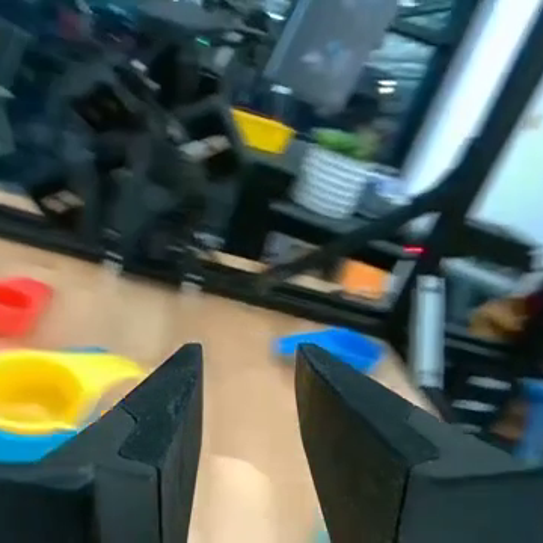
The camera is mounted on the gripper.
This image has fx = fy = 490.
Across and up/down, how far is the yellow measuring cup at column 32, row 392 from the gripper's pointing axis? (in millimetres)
Shift 131 mm left and 140 mm down.

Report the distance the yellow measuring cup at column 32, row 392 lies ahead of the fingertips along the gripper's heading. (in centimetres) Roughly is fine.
Approximately 20 cm.

